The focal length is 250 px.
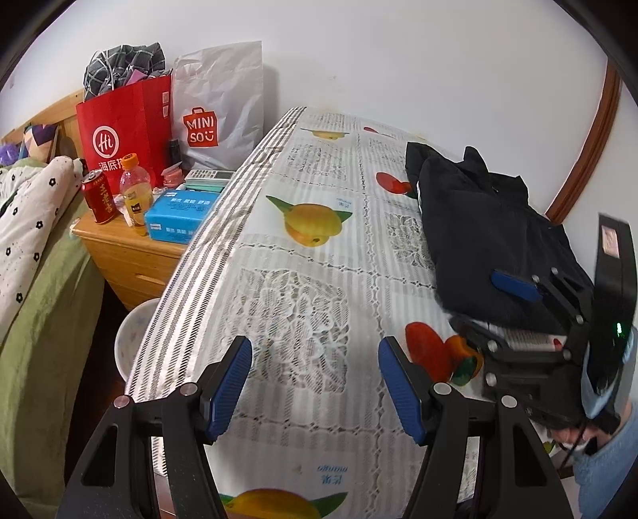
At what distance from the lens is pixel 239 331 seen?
13.8 centimetres

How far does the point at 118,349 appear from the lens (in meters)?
0.373

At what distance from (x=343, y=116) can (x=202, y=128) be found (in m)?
0.315

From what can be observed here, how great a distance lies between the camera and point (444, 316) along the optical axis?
6.94 inches

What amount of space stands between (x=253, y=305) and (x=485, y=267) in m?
0.182

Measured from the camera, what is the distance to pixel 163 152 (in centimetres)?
42.3

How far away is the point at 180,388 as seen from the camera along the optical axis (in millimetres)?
71

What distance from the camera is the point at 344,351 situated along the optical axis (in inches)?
5.68

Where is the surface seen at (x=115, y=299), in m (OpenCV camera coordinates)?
(-0.612, 0.067, 0.570)

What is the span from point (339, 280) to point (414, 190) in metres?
0.201

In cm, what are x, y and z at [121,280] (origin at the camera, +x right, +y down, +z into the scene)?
(-48.4, 0.8, 47.8)

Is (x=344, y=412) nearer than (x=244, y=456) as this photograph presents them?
No

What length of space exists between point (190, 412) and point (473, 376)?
6.95 inches

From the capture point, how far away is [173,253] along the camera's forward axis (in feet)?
1.221

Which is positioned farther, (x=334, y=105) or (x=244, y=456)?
(x=334, y=105)

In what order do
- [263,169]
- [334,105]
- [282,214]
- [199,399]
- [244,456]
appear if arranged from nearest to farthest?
[199,399] → [244,456] → [282,214] → [263,169] → [334,105]

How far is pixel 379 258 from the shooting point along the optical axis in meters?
0.202
